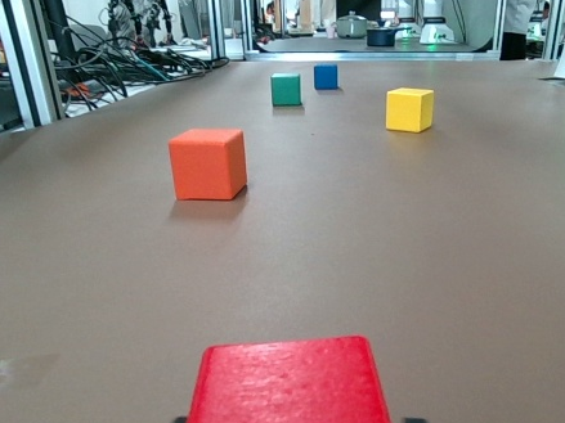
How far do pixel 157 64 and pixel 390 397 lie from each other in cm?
154.3

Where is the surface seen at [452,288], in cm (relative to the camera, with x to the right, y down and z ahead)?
(9.3, 4.2, 26.4)

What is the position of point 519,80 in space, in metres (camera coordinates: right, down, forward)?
(0.568, -0.315, 1.168)

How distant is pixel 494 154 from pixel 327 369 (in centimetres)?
47.2

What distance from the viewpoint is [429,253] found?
0.31 meters

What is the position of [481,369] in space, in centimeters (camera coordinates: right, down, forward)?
(8.4, 6.7, 19.9)

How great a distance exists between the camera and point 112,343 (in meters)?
0.23

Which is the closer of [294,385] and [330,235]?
[294,385]

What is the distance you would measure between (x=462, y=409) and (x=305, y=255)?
0.15 meters

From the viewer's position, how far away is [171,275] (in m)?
0.30

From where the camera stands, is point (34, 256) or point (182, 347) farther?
point (34, 256)

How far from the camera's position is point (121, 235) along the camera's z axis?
358mm

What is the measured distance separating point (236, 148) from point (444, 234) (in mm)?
185

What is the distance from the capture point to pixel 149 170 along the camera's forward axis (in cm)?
51.9

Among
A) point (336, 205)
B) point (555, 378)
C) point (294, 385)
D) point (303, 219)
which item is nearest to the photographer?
point (294, 385)

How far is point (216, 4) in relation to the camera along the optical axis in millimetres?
1733

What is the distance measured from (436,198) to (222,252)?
0.19 m

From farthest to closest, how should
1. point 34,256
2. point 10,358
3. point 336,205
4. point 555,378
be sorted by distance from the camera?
point 336,205 → point 34,256 → point 10,358 → point 555,378

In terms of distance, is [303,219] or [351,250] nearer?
[351,250]

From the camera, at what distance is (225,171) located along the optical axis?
1.346 feet

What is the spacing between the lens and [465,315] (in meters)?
0.24

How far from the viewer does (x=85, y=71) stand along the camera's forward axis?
118.3 centimetres

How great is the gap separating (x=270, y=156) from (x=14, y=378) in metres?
0.38
